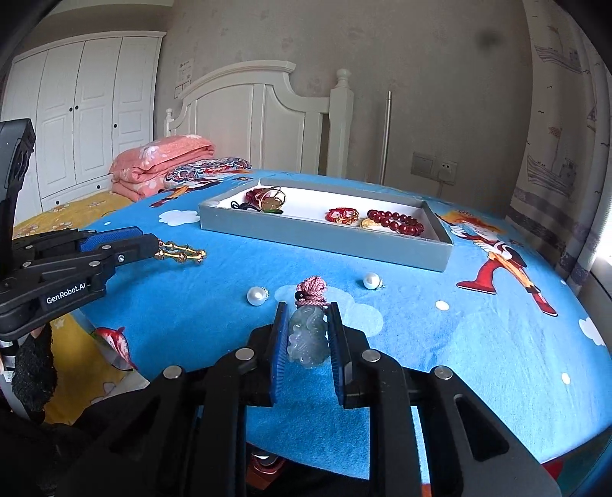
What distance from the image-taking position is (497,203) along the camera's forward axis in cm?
64.9

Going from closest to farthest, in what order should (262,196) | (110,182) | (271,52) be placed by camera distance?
(262,196) < (271,52) < (110,182)

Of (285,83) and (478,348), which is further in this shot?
(285,83)

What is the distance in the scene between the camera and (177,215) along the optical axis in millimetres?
326

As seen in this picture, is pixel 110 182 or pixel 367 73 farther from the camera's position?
pixel 110 182

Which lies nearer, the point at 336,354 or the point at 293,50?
the point at 336,354

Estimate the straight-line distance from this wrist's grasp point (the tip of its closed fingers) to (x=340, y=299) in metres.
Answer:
0.06

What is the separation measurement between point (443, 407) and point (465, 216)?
0.50 metres

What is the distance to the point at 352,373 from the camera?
6.7 centimetres

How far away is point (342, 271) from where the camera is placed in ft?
0.70

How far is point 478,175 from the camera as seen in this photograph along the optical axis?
25.89 inches

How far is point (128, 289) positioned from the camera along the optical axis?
0.17 m

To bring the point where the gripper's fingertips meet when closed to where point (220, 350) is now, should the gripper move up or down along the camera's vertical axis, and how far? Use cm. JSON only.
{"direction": "down", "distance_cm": 2.2}

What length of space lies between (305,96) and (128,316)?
1073 millimetres

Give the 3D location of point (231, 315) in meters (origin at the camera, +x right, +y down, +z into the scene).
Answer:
(-0.053, 0.044, 0.156)

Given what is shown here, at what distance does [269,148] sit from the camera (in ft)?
3.42

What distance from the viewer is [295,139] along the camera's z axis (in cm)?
95.8

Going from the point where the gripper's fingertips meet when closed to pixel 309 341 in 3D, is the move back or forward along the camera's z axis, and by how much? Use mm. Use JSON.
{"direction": "back", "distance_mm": 24}

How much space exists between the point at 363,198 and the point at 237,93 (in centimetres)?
110.1

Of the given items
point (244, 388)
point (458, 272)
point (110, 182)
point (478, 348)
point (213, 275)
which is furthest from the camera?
point (110, 182)

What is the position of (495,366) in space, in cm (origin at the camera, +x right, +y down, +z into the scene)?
(13.0, 7.9, 11.1)

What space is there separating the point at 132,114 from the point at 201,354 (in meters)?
2.42

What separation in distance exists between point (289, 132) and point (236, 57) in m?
0.70

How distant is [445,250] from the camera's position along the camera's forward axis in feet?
0.67

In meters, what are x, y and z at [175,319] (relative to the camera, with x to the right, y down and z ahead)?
(-0.094, 0.048, 0.144)

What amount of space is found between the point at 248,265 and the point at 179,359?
112 millimetres

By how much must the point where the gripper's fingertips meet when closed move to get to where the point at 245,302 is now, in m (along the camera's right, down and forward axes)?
(-0.047, 0.001, 0.040)
